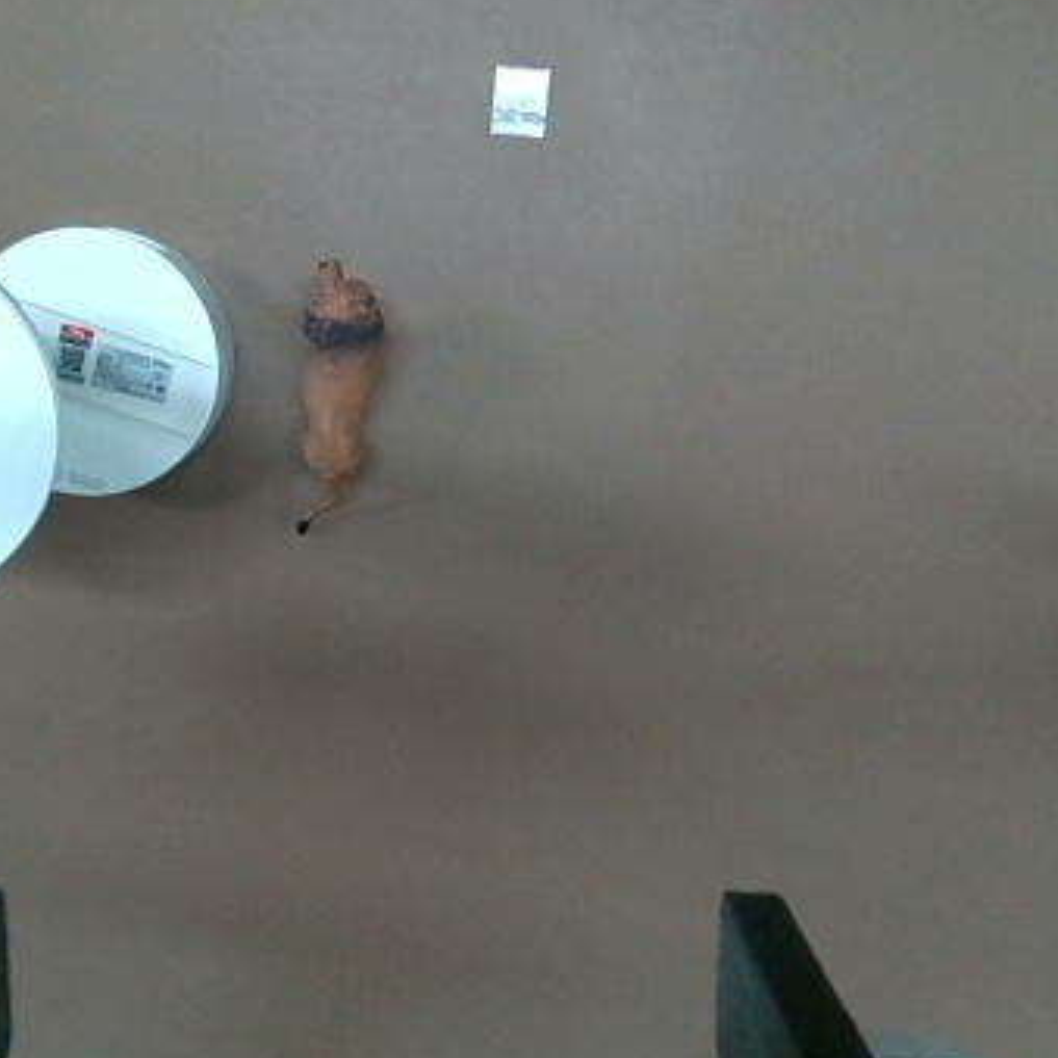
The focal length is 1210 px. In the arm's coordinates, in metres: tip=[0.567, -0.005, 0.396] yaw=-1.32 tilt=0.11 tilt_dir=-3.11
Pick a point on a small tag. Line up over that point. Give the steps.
Small tag: at (519, 104)
Spot straight below the gripper: (443, 425)
Error right in the image ≈ 0.037 m
Error up in the image ≈ 0.143 m
Image right, in the arm's axes = (cos(yaw), sin(yaw)) = (cos(-1.32), sin(-1.32)) = (0.248, -0.969)
Image up, in the arm's axes = (-sin(yaw), cos(yaw)) = (0.969, 0.248)
Move = error right × image right + error up × image up = 0.037 × (0.248, -0.969) + 0.143 × (0.969, 0.248) = (0.148, 0.000) m
Target = tip + move = (0.567, -0.005) + (0.148, 0.000) = (0.715, -0.005) m
Distance to move = √(0.148² + 0.000²) = 0.148 m
Already lined up (within 0.02 m)? 0.148 ≥ 0.02, so no
